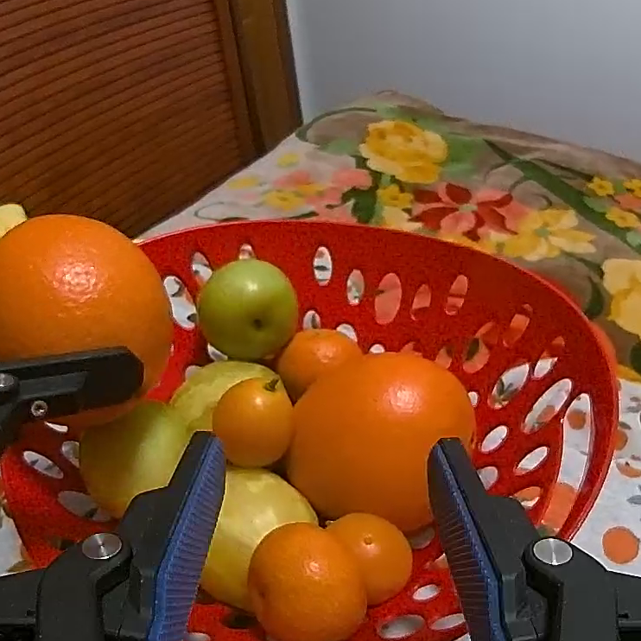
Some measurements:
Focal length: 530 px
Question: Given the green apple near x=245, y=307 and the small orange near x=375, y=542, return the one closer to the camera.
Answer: The small orange is closest.

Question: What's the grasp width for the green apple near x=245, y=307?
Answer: It measures about 5.0 centimetres.

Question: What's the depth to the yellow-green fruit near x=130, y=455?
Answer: The depth is 19.5 centimetres.

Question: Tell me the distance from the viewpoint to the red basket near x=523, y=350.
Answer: 22.4 centimetres.

